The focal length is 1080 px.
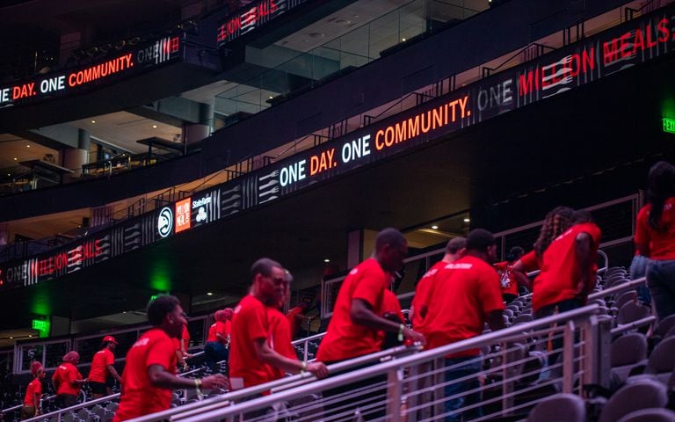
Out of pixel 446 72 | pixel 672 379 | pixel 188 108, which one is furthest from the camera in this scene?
pixel 188 108

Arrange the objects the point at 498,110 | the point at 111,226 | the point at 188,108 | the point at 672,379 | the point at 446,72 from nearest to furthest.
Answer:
the point at 672,379, the point at 498,110, the point at 446,72, the point at 111,226, the point at 188,108

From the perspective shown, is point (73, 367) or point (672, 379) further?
point (73, 367)

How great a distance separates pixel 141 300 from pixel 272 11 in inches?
435

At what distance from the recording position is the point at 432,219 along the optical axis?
78.5 feet

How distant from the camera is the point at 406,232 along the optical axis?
25078 millimetres

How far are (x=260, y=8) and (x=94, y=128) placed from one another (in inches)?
508

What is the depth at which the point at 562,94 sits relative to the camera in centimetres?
1587

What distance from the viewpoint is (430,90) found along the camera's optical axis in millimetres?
21719

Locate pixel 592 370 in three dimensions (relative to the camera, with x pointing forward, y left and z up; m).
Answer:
(6.77, -1.60, -1.00)

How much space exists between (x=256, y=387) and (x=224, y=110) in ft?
93.3

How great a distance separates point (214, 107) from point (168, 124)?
2094mm

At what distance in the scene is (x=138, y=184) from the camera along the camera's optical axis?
32.3m

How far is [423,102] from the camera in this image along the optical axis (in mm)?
20062

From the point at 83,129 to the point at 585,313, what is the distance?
34669 mm

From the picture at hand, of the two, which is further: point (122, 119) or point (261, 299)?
point (122, 119)

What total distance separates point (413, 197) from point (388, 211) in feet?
4.42

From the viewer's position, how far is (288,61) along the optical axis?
29.1 meters

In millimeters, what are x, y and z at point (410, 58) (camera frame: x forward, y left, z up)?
(22469, -1525, 3169)

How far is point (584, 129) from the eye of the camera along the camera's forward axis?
17.3 m

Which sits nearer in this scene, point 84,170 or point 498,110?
point 498,110

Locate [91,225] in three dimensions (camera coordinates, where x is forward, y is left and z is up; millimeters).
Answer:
(34406, 7818, -462)

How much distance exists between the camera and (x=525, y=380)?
8305 mm
